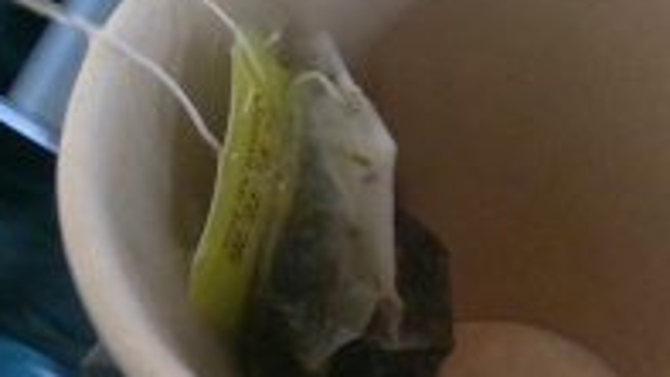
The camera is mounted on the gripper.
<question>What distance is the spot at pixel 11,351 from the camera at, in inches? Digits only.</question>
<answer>72.0</answer>
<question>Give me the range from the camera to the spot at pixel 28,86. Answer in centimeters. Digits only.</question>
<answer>191.5</answer>
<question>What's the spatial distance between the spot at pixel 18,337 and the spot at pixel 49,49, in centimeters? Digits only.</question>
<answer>72.7</answer>
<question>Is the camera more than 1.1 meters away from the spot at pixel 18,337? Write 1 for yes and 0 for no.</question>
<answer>1</answer>
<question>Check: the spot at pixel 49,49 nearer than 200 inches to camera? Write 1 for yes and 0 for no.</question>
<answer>1</answer>
